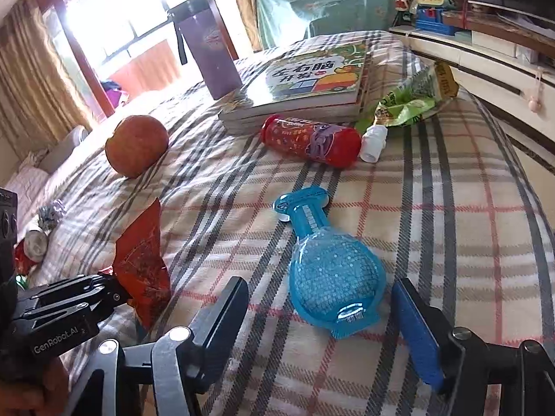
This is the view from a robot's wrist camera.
- the blue plastic jelly-pouch wrapper @ (x=332, y=274) vs the red candy tube nearer camera: the blue plastic jelly-pouch wrapper
- true width of the red candy tube: 1.2 in
- viewer distance to the green snack wrapper @ (x=406, y=106): 7.2 in
